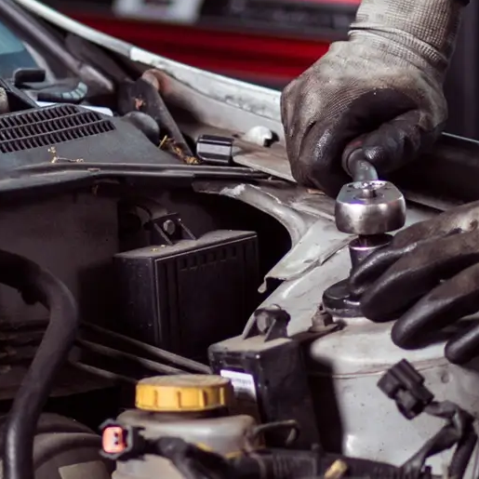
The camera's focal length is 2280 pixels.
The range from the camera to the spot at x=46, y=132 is 61 in.
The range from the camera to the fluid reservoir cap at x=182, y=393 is 54 in.
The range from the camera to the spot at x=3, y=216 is 59 in.
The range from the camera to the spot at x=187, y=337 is 60 in.
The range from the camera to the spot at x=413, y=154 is 65 in.
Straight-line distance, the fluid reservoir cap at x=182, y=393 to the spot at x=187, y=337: 7 in.
